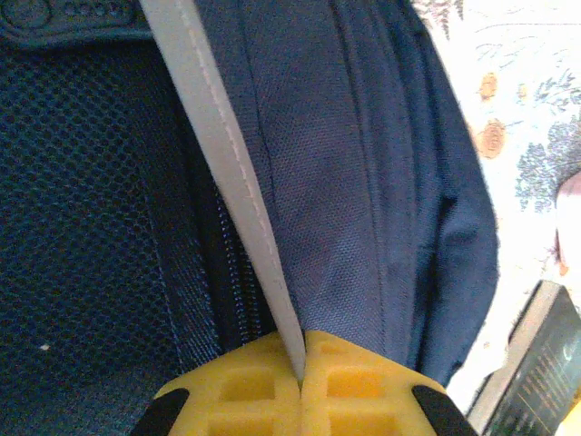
The distance from the camera to the point at (300, 165) is 4 in.
From where the picture was taken, the point at (153, 315) is about 4 in away.
As the crow flies, the point at (300, 165) to the point at (54, 400) is 3 in.
The point at (171, 308) has a depth from the camera of 4 in.
